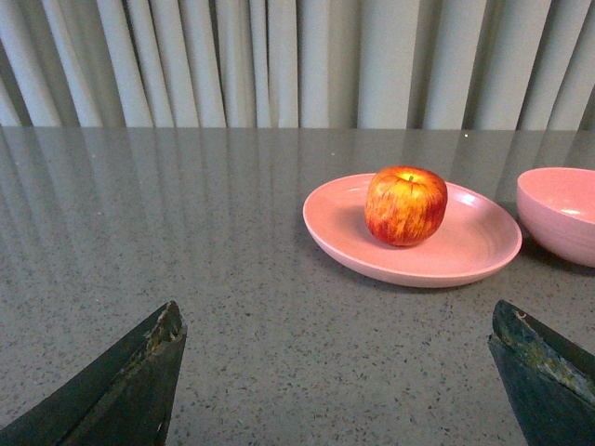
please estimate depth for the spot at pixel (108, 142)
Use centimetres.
The depth is 64.3 cm.
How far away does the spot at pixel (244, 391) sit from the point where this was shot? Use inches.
8.3 in or so.
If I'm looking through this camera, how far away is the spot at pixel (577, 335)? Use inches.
Looks like 9.8 in.
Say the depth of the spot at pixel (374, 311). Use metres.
It's about 0.268 m away.
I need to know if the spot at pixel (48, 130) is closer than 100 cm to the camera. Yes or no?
Yes.
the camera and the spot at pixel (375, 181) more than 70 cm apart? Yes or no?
No.
